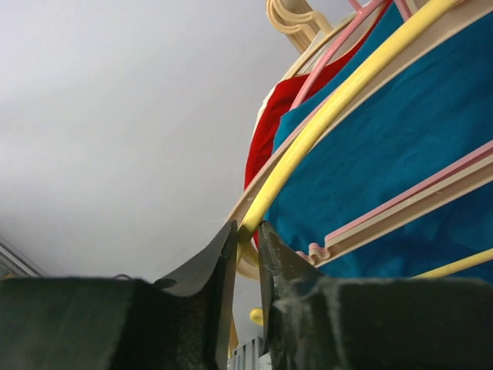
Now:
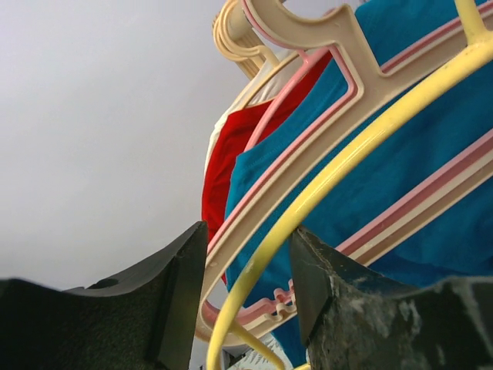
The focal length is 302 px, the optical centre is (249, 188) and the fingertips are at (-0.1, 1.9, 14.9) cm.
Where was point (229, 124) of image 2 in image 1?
[277, 92]
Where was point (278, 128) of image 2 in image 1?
[325, 86]
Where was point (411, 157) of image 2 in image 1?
[477, 122]
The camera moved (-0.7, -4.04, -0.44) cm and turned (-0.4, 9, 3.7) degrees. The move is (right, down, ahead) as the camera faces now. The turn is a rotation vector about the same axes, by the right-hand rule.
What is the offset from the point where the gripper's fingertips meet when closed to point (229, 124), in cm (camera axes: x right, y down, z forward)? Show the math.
Match in image 1: (277, 92)
Lens distortion: small
With the camera's turn undone = (277, 92) rotated by (0.4, -9, -3.7) degrees = (223, 90)
Shift in y = 90 - 124 = -34 px
Pixels from centre = 90 - 188 = -98 px
Depth = (focal length × move down - pixels from centre × move ahead) / shift = (302 × (-4.04) - (-98) × (-0.44)) / (-34) = (-1220.08 - 43.12) / (-34) = -1263.2 / (-34) = 37.2 cm
Right of the camera = (x - centre x) × depth / focal length = (229 - 249) × 37.2 / 302 = -2.5 cm
Down from the camera = (y - centre y) × depth / focal length = (124 - 188) × 37.2 / 302 = -7.9 cm
Offset = (right, down, depth) - fingertips = (-2.5, -7.9, 37.2) - (-0.1, 1.9, 14.9) = (-2.4, -9.8, 22.3) cm
Would closing now pinch that exact spot? no
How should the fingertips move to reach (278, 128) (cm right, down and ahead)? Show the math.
Match in image 1: (325, 86)
Lens distortion: small
With the camera's turn undone = (325, 86) rotated by (0.4, -9, -3.7) degrees = (270, 83)
Shift in y = 83 - 128 = -45 px
Pixels from centre = 83 - 188 = -105 px
Depth = (focal length × move down - pixels from centre × move ahead) / shift = (302 × (-4.04) - (-105) × (-0.44)) / (-45) = (-1220.08 - 46.2) / (-45) = -1266.28 / (-45) = 28.1 cm
Right of the camera = (x - centre x) × depth / focal length = (278 - 249) × 28.1 / 302 = 2.7 cm
Down from the camera = (y - centre y) × depth / focal length = (128 - 188) × 28.1 / 302 = -5.6 cm
Offset = (right, down, depth) - fingertips = (2.7, -5.6, 28.1) - (-0.1, 1.9, 14.9) = (2.8, -7.5, 13.2) cm
Would closing now pinch that exact spot? no
